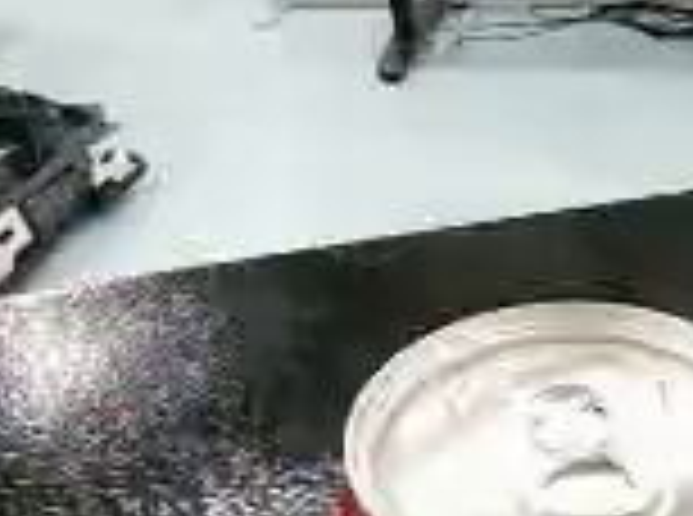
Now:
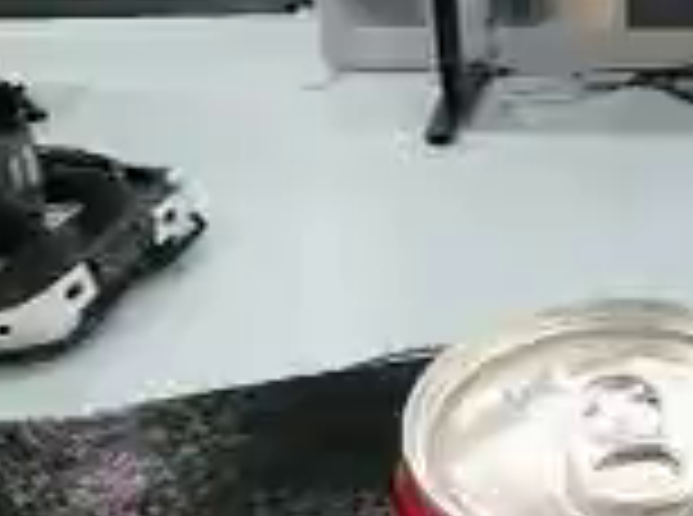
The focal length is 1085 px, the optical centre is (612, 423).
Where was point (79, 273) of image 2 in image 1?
[9, 217]
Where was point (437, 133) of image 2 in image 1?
[388, 71]
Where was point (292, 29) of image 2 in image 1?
out of view
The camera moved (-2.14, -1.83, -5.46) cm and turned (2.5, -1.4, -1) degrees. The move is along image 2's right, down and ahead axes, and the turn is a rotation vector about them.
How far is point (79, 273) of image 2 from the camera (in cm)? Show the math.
In image 1: (9, 217)
Lens distortion: small
Without the rotation = (9, 217) rotated by (-2.5, 1.4, 1) degrees = (51, 258)
Parallax in x = 51 - 79 = -28 px
Pixels from centre = 51 - 612 = -561 px
Depth = (focal length * move right - pixels from centre * move ahead) / parallax = (1085 * (-2.14) - (-561) * (-5.46)) / (-28) = (-2321.9 - 3063.06) / (-28) = -5384.96 / (-28) = 192.3 cm
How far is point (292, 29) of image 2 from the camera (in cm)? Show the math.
In image 1: out of view, so can't triangulate
Depth ≈ 356.0 cm
